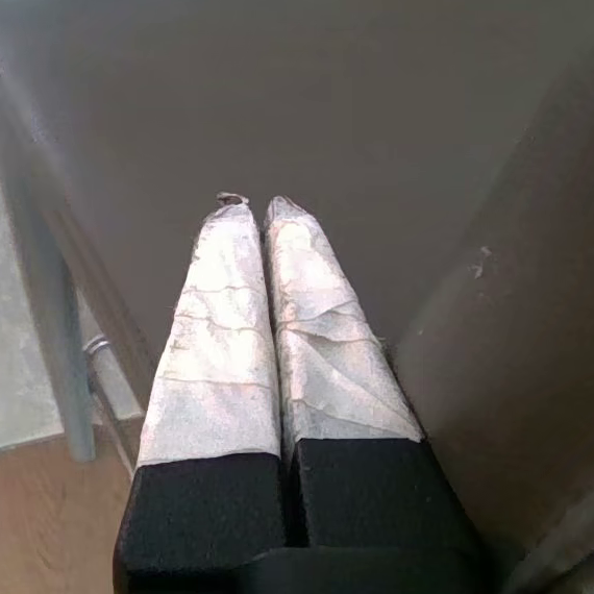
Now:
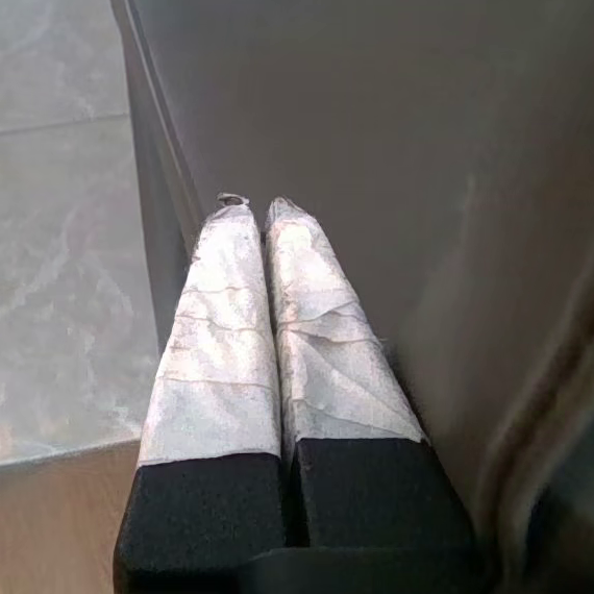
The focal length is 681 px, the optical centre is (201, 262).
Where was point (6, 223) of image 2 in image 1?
out of view
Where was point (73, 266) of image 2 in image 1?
[7, 268]
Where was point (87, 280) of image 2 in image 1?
[21, 282]
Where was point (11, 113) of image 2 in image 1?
out of view
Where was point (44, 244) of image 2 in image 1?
out of view
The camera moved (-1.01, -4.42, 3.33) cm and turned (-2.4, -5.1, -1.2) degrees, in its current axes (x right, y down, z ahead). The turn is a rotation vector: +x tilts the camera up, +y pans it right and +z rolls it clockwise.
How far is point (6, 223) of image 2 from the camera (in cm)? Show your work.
In image 1: out of view, so can't triangulate
Depth ≈ 104.0 cm
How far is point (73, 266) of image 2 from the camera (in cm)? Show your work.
In image 1: (7, 268)
Lens distortion: small
With the camera's turn undone = (7, 268) rotated by (2.4, 5.1, 1.2) degrees = (71, 236)
Parallax in y = 236 - 266 = -30 px
Pixels from centre = 236 - 262 = -26 px
Depth = (focal length · move down - pixels from centre · move ahead) / parallax = (681 · (-4.42) - (-26) · 3.33) / (-30) = (-3010.02 - (-86.58)) / (-30) = -2923.44 / (-30) = 97.4 cm
